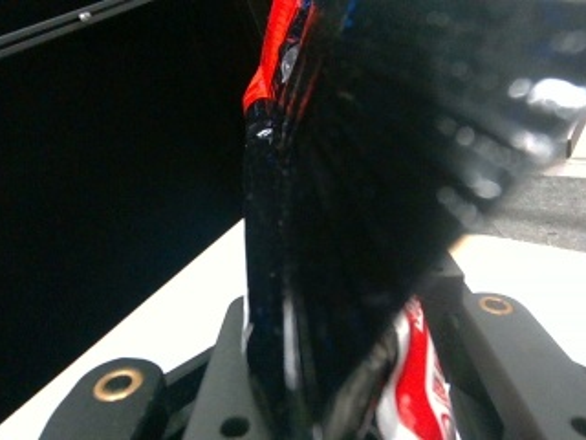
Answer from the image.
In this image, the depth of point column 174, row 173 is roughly 1.24 m.
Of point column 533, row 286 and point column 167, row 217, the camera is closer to point column 533, row 286.
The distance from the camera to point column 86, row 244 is 1.11 m.
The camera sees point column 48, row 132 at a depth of 1.01 m.
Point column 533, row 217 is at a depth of 1.29 m.
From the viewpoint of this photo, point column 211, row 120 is 1.30 m away.
